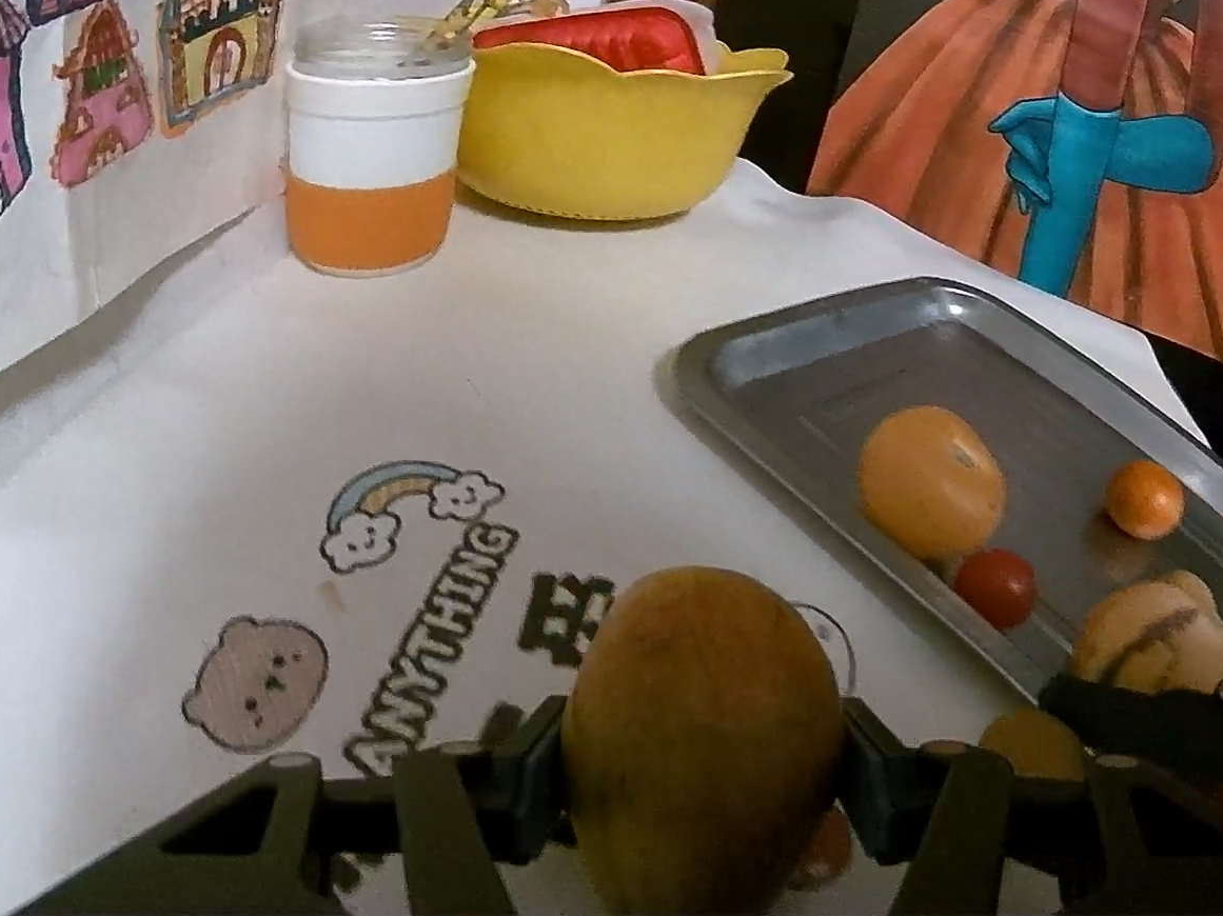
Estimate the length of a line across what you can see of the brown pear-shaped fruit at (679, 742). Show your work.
True size: about 4.7 cm
Edges: (561, 742), (843, 742)
Size in pixels = 843 - 561 = 282 px
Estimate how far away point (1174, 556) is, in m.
0.273
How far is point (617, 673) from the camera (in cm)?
12.4
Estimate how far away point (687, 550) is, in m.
0.226
